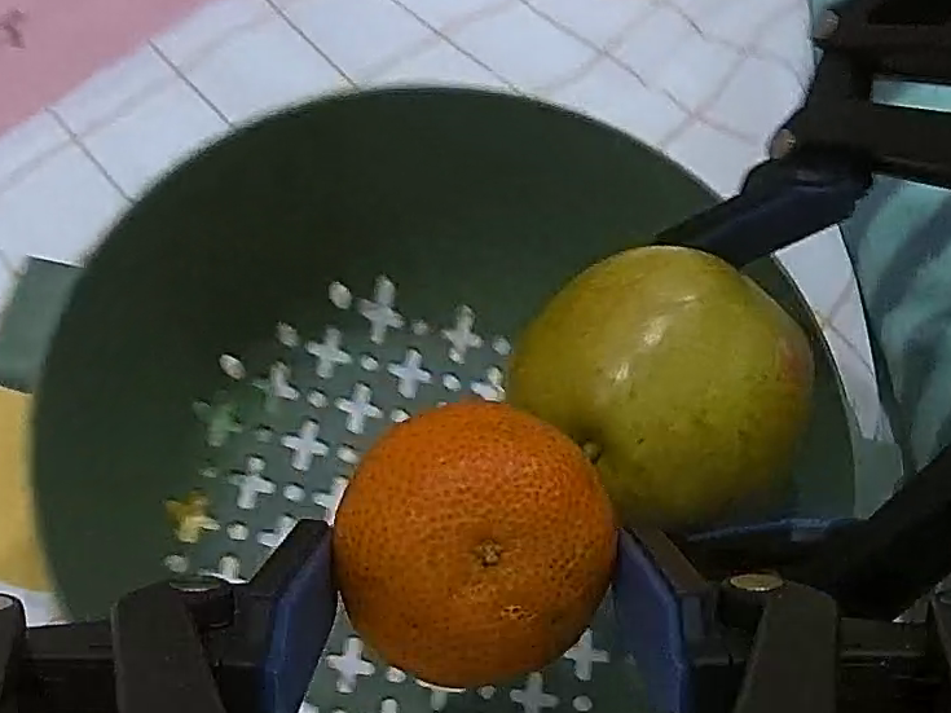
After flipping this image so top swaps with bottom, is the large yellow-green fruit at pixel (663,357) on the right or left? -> right
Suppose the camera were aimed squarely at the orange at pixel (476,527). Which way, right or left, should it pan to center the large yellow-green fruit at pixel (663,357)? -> right
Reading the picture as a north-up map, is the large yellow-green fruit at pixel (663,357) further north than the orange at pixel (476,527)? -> yes
